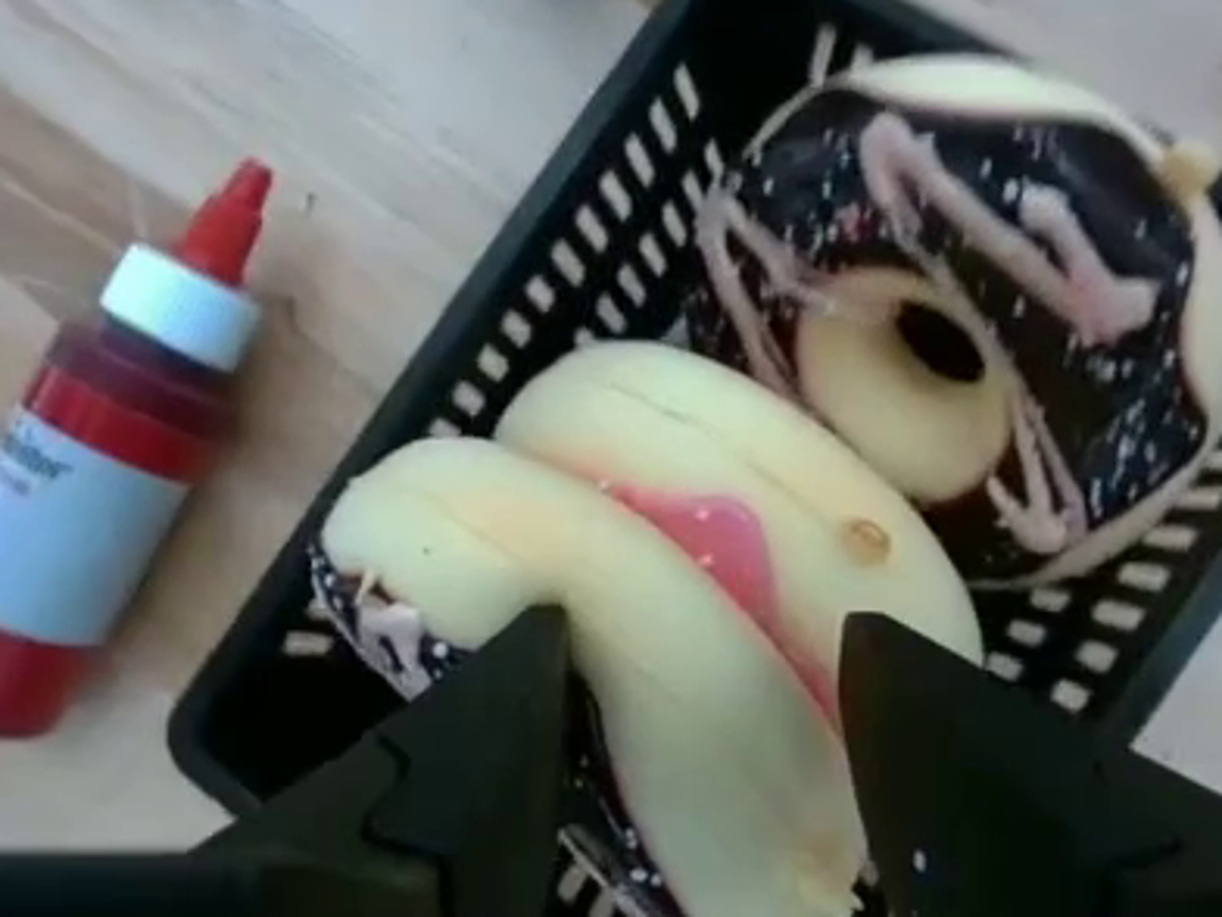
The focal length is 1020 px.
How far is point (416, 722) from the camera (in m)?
0.077
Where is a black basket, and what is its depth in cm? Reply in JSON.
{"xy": [768, 20], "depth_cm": 16.0}
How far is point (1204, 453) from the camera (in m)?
0.136
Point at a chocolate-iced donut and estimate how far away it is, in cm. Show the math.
Location: (974, 288)
Edge pixels: (787, 111), (1198, 460)
Size in the image = sqrt((1198 - 787)**2 + (460 - 111)**2) = 539 px
Physical size ~ 7.3 cm
Depth = focal length * physical size / size in the image = 1020 * 7.3 / 539 = 13.8 cm
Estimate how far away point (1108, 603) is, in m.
0.145
